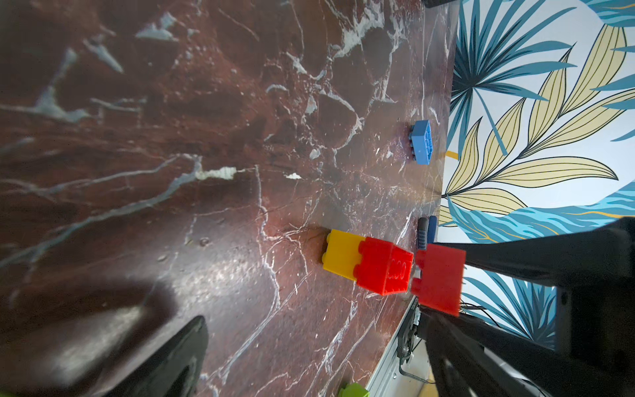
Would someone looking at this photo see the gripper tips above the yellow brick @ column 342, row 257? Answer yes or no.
no
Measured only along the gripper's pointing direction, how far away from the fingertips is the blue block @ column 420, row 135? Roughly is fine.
28 centimeters
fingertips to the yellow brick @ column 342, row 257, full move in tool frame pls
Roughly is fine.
right: 2 centimeters; down: 3 centimeters; forward: 8 centimeters
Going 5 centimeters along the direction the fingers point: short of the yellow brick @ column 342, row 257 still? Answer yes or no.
yes
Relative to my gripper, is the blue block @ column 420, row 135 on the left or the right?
right
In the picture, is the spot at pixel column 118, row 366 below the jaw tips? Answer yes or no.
yes
